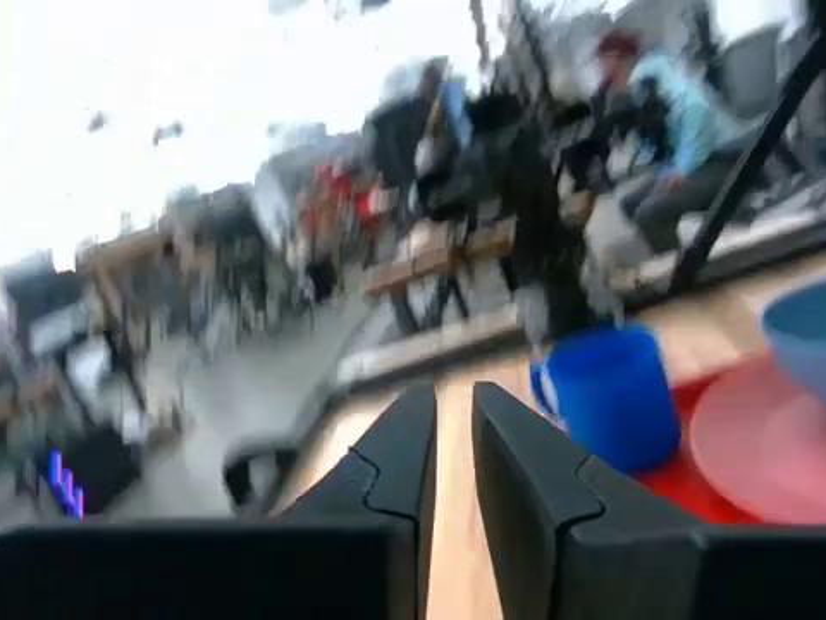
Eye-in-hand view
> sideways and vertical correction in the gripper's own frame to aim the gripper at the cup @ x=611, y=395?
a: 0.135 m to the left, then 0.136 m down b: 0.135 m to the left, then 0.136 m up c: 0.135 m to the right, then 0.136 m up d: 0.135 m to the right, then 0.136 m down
d
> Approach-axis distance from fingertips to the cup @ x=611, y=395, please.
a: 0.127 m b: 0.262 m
b
